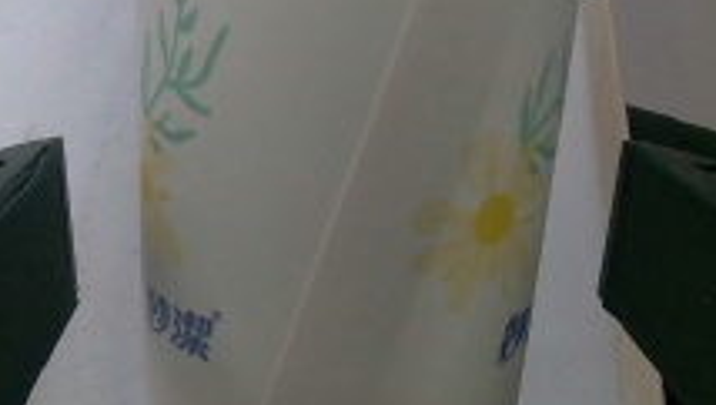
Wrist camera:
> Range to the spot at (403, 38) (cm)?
6.9
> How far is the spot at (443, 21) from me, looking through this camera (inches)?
2.7
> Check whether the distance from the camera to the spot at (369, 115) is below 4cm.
No
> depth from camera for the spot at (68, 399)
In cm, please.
17.0
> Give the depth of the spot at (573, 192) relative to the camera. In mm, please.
210
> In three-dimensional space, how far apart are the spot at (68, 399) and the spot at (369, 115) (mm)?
133
